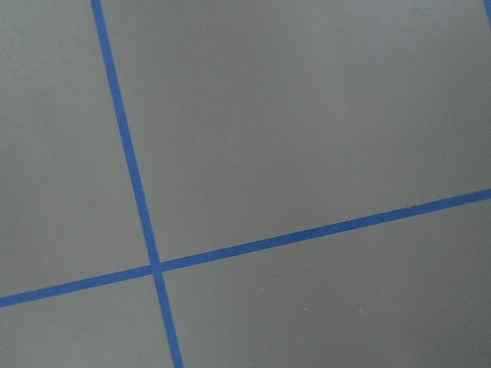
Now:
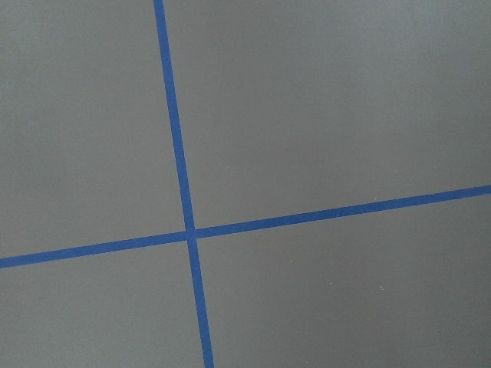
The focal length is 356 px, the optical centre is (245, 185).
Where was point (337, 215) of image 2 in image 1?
[307, 237]
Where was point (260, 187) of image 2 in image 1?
[225, 214]
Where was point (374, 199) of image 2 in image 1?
[345, 218]
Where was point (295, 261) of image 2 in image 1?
[267, 288]
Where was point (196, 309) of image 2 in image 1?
[166, 344]
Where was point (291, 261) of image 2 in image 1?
[262, 288]
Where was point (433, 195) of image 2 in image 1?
[405, 210]
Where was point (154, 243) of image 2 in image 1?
[119, 279]
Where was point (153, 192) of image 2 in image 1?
[115, 227]
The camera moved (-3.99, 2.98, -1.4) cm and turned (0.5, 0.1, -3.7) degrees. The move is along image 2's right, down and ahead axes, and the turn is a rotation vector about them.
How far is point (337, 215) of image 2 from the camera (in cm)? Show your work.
In image 1: (307, 237)
Lens distortion: small
Without the rotation = (307, 237) rotated by (-0.5, -0.1, 3.7) degrees = (303, 244)
Shift in x = 303 - 337 = -34 px
Pixels from centre = 303 - 245 = 58 px
Depth = (focal length * move right - pixels from centre * move ahead) / shift = (356 * (-3.99) - 58 * (-1.4)) / (-34) = (-1420.44 - (-81.2)) / (-34) = -1339.24 / (-34) = 39.4 cm
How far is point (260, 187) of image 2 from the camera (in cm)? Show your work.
In image 1: (225, 214)
Lens distortion: small
Without the rotation = (225, 214) rotated by (-0.5, -0.1, 3.7) degrees = (222, 216)
Shift in x = 222 - 260 = -38 px
Pixels from centre = 222 - 245 = -23 px
Depth = (focal length * move right - pixels from centre * move ahead) / shift = (356 * (-3.99) - (-23) * (-1.4)) / (-38) = (-1420.44 - 32.2) / (-38) = -1452.64 / (-38) = 38.2 cm
